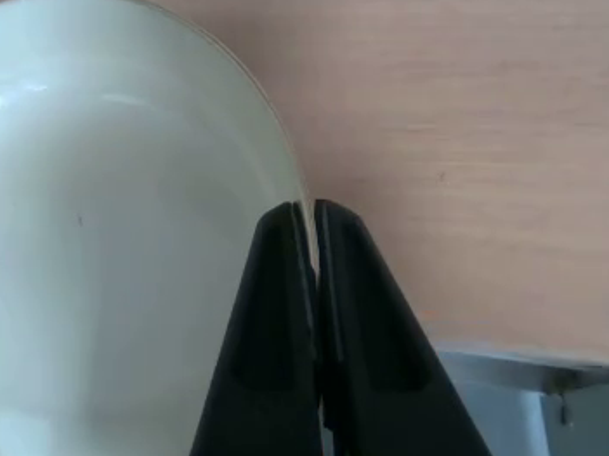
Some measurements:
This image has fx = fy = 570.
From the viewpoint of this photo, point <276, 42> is 281 mm away.
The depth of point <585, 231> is 234 mm.
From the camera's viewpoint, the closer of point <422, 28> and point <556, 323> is point <556, 323>.
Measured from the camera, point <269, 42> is 282 mm away.
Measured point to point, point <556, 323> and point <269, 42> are 181 mm apart.
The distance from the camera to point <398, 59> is 267 mm.
